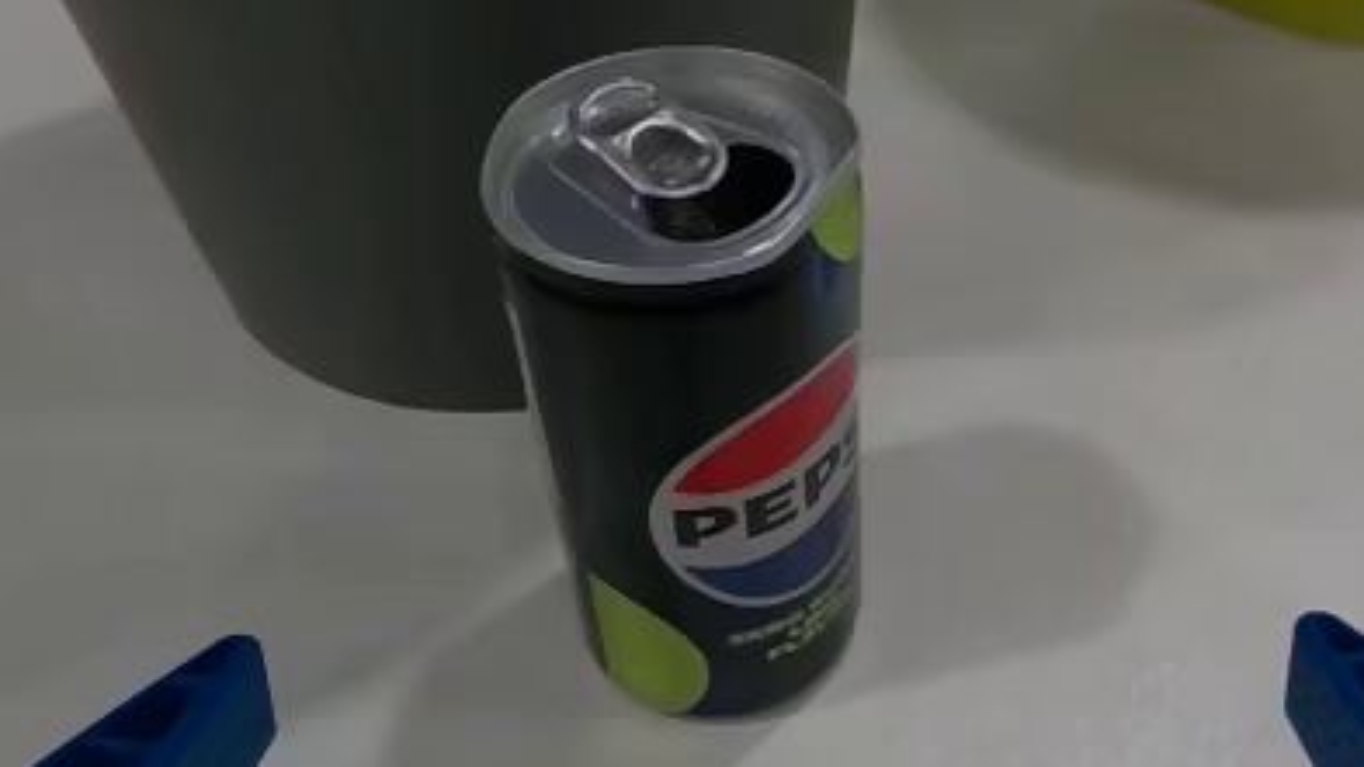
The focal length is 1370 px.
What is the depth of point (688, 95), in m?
0.199
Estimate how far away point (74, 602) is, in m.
0.261
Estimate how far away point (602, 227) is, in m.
0.181
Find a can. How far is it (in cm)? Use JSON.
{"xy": [685, 286], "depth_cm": 17.3}
